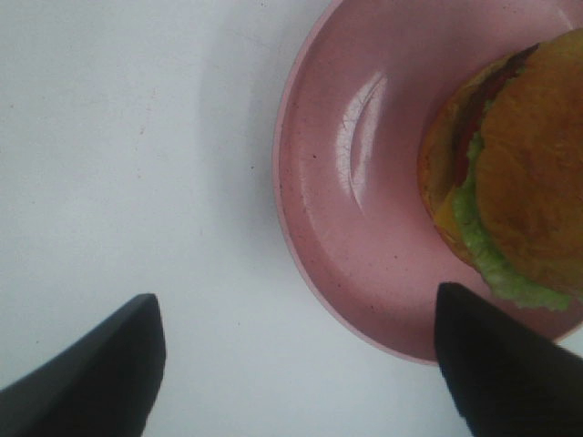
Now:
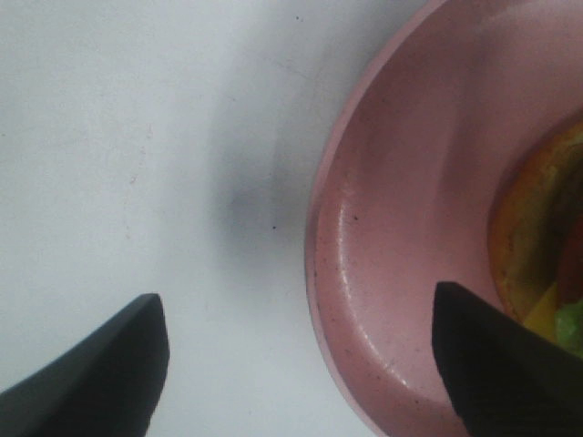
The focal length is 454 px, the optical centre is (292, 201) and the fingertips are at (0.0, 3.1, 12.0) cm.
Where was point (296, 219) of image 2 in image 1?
[268, 159]
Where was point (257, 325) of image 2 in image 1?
[243, 247]
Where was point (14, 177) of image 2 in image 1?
[51, 130]
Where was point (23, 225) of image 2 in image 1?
[58, 168]
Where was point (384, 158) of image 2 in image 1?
[332, 107]
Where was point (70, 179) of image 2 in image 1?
[94, 131]
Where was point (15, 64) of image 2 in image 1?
[53, 44]
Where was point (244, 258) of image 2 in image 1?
[230, 192]
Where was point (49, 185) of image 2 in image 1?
[78, 136]
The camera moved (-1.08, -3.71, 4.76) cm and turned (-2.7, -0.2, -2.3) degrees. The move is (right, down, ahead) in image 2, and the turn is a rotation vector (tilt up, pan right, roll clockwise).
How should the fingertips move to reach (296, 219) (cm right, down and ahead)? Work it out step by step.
In image 1: (268, 159)
Lens distortion: small
Without the rotation = (268, 159) rotated by (2.7, 0.2, 2.3) degrees = (272, 136)
Disparity in y = 136 - 219 = -83 px
Pixels from centre = 136 - 201 = -65 px
Depth = (focal length · move down - pixels from centre · move ahead) / disparity = (454 · (-3.71) - (-65) · 4.76) / (-83) = (-1684.34 - (-309.4)) / (-83) = -1374.94 / (-83) = 16.6 cm
Right of the camera = (x - centre x) · depth / focal length = (296 - 292) · 16.6 / 454 = 0.1 cm
Down from the camera = (y - centre y) · depth / focal length = (219 - 201) · 16.6 / 454 = 0.7 cm
From the fingertips = (right, down, depth) - fingertips = (0.1, 0.7, 16.6) - (0.0, 3.1, 12.0) = (0.1, -2.4, 4.6) cm
Between the fingers? no
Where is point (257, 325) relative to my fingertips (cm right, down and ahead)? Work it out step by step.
In image 1: (243, 247)
Lens distortion: small
Without the rotation = (243, 247) rotated by (2.7, 0.2, 2.3) degrees = (243, 224)
Disparity in y = 224 - 325 = -101 px
Pixels from centre = 224 - 201 = 23 px
Depth = (focal length · move down - pixels from centre · move ahead) / disparity = (454 · (-3.71) - 23 · 4.76) / (-101) = (-1684.34 - 109.48) / (-101) = -1793.82 / (-101) = 17.8 cm
Right of the camera = (x - centre x) · depth / focal length = (257 - 292) · 17.8 / 454 = -1.4 cm
Down from the camera = (y - centre y) · depth / focal length = (325 - 201) · 17.8 / 454 = 4.9 cm
From the fingertips = (right, down, depth) - fingertips = (-1.4, 4.9, 17.8) - (0.0, 3.1, 12.0) = (-1.4, 1.8, 5.8) cm
Between the fingers? no
